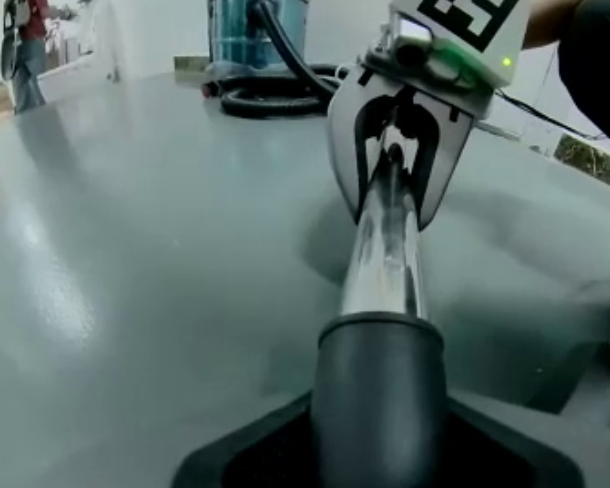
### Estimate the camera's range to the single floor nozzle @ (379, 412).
About 6.3 centimeters.

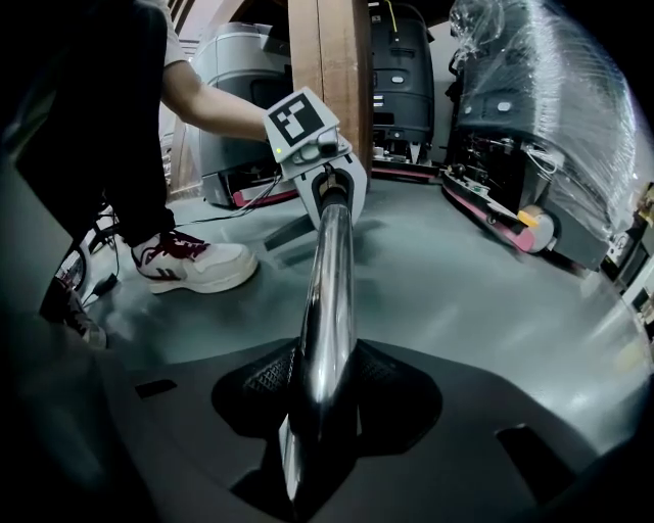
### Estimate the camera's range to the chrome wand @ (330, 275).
About 11.2 centimeters.

